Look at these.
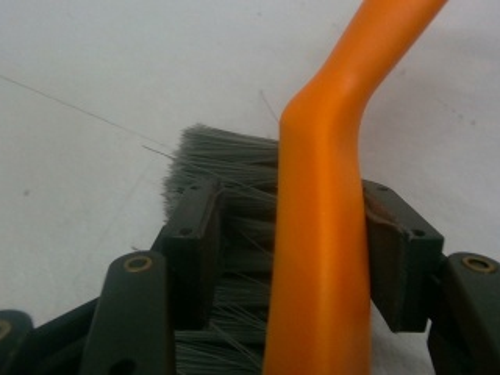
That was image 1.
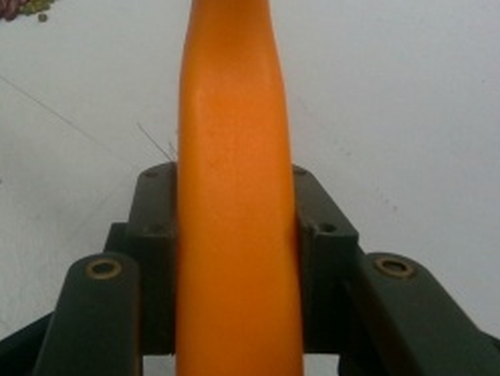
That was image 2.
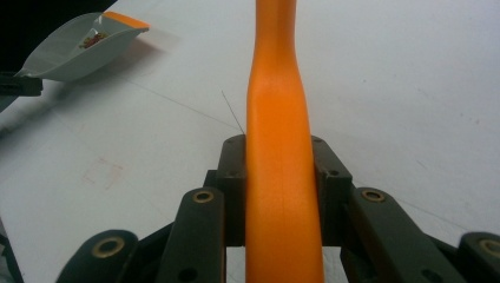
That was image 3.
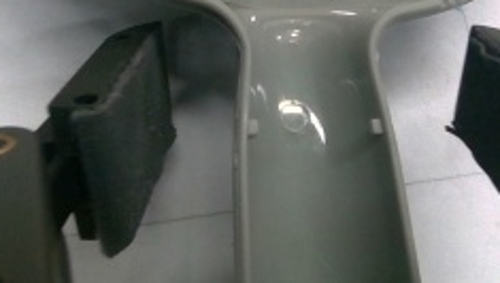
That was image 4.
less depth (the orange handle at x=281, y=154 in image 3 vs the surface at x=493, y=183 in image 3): the orange handle at x=281, y=154 in image 3
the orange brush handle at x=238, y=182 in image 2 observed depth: 0.08 metres
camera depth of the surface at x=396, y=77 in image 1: 0.14 metres
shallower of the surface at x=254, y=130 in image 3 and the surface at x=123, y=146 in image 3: the surface at x=254, y=130 in image 3
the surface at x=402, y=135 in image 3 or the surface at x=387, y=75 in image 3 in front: the surface at x=402, y=135 in image 3
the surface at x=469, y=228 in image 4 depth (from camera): 0.12 metres
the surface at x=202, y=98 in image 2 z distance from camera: 0.09 metres
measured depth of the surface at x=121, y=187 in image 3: 0.23 metres
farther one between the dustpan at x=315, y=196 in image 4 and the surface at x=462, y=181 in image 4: the surface at x=462, y=181 in image 4
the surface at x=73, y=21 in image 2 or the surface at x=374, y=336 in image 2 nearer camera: the surface at x=374, y=336 in image 2
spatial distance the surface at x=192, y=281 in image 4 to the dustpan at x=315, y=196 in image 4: 0.03 metres
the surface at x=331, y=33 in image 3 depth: 0.25 metres
